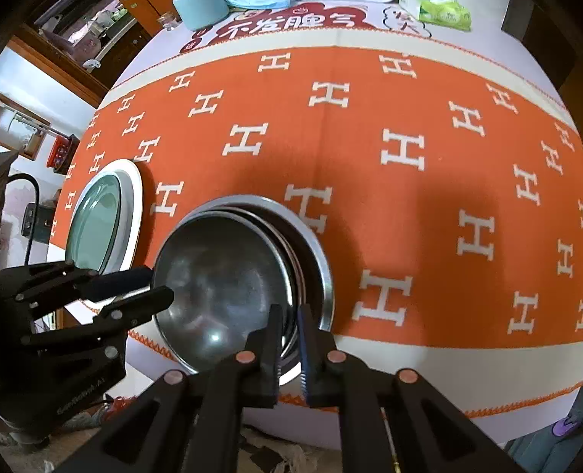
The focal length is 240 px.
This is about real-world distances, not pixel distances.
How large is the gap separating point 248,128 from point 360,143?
12.5cm

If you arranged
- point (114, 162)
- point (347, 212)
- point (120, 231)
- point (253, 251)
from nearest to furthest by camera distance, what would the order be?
point (253, 251) < point (347, 212) < point (120, 231) < point (114, 162)

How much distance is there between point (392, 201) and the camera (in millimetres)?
196

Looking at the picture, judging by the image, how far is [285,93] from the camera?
24.8cm

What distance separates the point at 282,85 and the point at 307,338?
287mm

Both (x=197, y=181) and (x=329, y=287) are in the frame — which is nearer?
(x=329, y=287)

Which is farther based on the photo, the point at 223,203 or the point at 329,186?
the point at 329,186

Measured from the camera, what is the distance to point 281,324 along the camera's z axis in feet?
0.33

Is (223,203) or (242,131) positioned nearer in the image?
(223,203)

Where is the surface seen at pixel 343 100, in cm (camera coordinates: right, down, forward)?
(5.9, -15.6, 23.0)

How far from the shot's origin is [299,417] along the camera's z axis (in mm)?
171

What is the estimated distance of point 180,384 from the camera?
59 millimetres

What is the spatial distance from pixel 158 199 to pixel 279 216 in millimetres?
187

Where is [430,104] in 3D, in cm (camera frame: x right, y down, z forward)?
(16.2, -15.8, 20.7)

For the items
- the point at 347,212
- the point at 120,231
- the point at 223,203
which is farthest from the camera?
the point at 120,231

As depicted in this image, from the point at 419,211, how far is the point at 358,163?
0.238 ft

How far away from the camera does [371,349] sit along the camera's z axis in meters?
0.17

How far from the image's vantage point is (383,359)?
0.557 ft

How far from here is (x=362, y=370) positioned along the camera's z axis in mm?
67

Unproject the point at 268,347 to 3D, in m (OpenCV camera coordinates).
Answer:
(-0.009, 0.042, 0.083)

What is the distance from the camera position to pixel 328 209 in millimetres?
207

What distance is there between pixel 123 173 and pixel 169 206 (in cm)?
11.1

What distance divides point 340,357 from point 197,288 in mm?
119
